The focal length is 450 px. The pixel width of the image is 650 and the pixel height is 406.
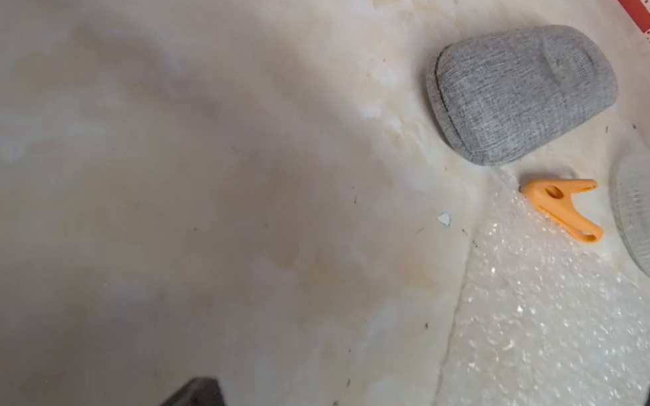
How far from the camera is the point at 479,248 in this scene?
0.673ft

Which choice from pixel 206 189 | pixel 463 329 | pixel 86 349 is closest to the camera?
pixel 86 349

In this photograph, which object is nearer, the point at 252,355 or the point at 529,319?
the point at 252,355

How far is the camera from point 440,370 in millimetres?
180

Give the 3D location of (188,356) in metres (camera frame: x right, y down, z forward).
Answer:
(-0.035, 0.039, 0.145)

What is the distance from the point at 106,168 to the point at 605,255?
258 millimetres

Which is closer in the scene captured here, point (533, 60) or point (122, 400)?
point (122, 400)

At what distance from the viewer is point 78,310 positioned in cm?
13.7

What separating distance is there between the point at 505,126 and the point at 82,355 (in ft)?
0.53

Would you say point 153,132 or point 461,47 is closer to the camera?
point 153,132

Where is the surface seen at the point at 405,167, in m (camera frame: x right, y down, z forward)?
(0.037, -0.015, 0.197)

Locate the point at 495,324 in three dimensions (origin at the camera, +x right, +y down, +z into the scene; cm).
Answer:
(7.8, 5.2, 19.8)

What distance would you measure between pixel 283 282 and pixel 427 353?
0.211 ft

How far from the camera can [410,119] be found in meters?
0.20

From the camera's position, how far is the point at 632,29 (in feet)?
1.18

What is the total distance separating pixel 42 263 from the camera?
137mm

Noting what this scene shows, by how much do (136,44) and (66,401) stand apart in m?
0.10

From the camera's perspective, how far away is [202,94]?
16.5 centimetres

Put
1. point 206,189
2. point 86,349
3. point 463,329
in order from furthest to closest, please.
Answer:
1. point 463,329
2. point 206,189
3. point 86,349

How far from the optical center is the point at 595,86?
22.7 centimetres

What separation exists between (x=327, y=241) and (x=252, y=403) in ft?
0.17

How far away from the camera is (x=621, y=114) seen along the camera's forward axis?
1.005ft

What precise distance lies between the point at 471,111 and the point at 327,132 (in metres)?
0.06
